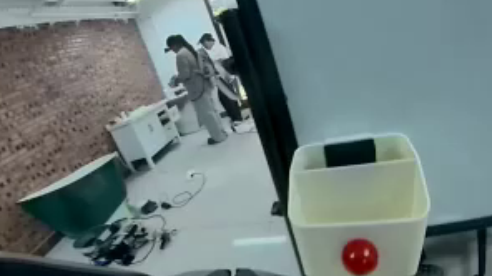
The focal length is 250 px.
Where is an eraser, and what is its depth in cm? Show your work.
Location: (348, 152)
Edges: (324, 156), (374, 150)
Span in pixels = sqrt((374 - 324)^2 + (156 - 150)^2) = 50 px
Actual span ≈ 5.2 cm
Depth = focal length * actual span / span in pixels = 250 * 5.2 / 50 = 26.0 cm
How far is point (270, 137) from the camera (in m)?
0.273
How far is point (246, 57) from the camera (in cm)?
24.8
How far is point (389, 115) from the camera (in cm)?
23.4
